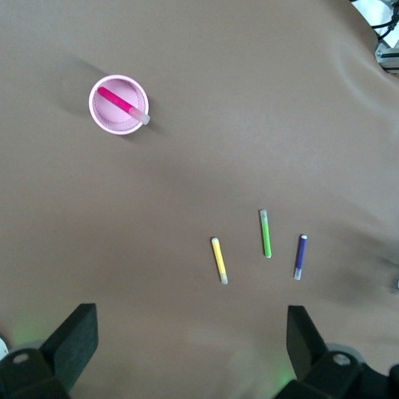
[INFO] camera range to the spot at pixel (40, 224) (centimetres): 63.3
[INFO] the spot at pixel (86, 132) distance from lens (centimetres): 60.1
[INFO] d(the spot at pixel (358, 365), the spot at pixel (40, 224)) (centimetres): 64.3
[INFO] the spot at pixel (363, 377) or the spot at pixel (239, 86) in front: spot at pixel (363, 377)
